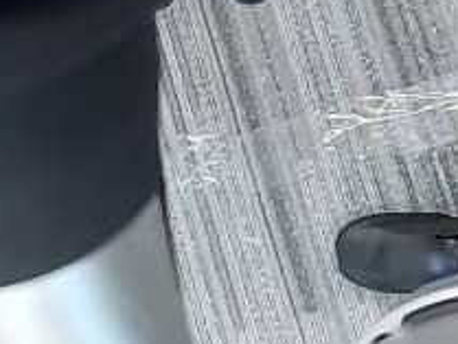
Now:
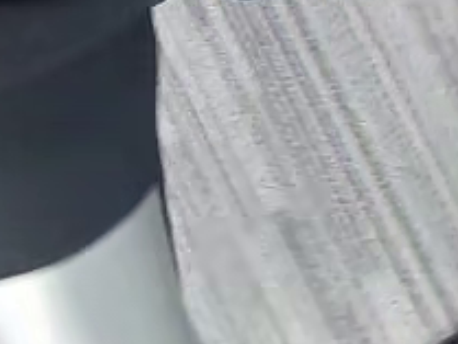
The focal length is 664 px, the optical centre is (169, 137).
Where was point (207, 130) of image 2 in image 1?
out of view
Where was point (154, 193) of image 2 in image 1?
on the gripper
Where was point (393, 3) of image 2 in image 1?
out of view
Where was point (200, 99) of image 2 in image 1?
out of view
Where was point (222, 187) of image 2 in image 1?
out of view
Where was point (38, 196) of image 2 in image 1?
on the gripper
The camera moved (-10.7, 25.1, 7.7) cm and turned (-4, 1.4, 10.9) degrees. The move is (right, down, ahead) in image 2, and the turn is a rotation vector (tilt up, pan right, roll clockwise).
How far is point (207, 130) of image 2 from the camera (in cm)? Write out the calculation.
In image 1: out of view, so can't triangulate
Depth by eye ≈ 60.5 cm
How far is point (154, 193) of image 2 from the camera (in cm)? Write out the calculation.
In image 1: it moves with the camera, so can't triangulate
Depth by eye ≈ 6.5 cm
